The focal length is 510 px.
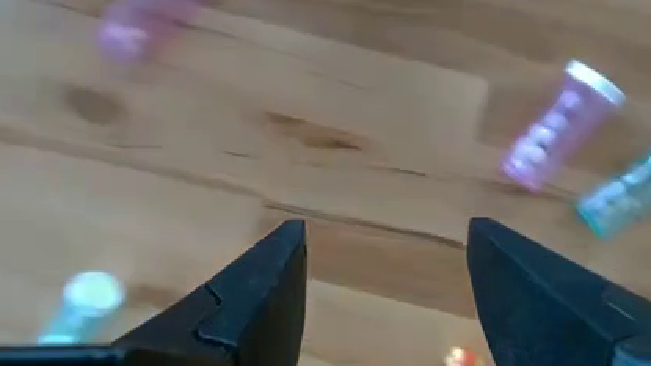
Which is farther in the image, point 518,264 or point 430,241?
point 430,241

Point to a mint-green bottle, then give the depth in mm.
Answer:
(643, 183), 263 mm

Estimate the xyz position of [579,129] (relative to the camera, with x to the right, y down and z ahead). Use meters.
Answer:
(0.132, -0.028, 0.257)

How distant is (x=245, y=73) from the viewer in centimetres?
26.2

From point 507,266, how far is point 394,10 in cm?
19.1

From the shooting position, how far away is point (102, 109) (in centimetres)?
27.5

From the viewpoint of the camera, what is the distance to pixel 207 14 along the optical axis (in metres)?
0.255

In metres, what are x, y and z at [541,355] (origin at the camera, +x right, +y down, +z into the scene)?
(0.032, 0.025, 0.075)

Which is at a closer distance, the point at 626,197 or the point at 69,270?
the point at 626,197

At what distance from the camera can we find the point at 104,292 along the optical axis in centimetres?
30.1

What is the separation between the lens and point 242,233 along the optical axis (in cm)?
28.9

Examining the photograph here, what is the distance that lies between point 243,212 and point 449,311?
0.130 m

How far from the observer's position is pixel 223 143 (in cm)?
27.5

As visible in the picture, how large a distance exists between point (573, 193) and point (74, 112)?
10.71 inches

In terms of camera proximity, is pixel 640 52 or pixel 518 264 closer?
pixel 518 264

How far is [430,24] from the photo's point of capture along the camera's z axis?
0.247 m

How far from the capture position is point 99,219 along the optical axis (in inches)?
11.58
